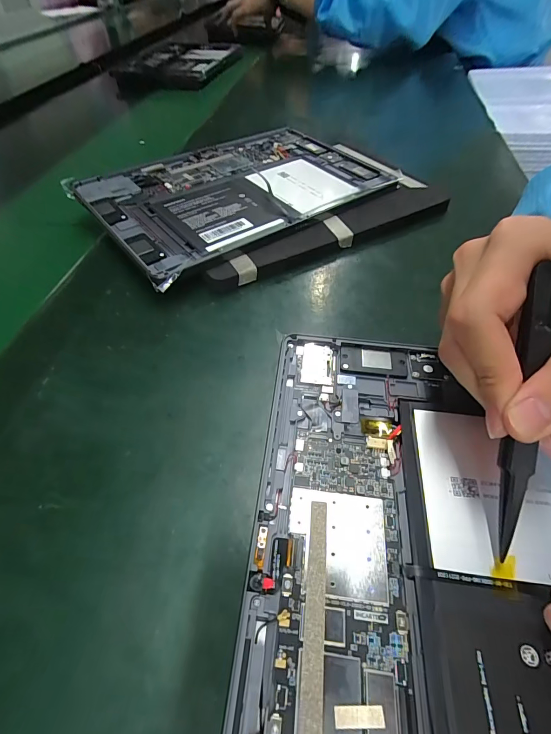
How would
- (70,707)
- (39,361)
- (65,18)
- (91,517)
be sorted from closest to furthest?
(70,707) < (91,517) < (39,361) < (65,18)

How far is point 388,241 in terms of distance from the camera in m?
0.31

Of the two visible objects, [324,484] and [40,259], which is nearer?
[324,484]

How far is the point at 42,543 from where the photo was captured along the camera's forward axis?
15.5cm

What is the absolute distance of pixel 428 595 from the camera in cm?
13.3

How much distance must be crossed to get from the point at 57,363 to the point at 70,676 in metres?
0.15

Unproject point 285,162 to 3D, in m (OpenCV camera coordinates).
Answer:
(0.010, -0.209, 0.366)

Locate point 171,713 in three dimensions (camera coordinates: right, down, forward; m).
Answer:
(-0.035, 0.118, 0.122)

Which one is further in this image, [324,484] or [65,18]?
[65,18]

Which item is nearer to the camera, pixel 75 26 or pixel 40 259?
pixel 40 259

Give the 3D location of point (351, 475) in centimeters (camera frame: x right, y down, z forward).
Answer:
(3.4, 4.9, 16.1)

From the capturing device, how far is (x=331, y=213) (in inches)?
12.15

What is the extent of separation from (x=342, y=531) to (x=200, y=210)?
10.57 inches

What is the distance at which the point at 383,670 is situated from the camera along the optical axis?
0.12 m

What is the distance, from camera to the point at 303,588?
13.3 centimetres

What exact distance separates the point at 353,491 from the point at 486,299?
0.09 meters

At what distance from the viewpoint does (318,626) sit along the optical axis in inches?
4.90

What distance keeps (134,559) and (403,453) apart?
0.417 ft

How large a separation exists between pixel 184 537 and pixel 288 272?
19.4cm

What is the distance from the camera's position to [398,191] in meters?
0.34

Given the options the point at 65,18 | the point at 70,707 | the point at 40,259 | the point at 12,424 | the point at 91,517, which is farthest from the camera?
the point at 65,18

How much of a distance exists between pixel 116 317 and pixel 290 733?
226mm

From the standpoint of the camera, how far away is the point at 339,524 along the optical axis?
14.7 cm
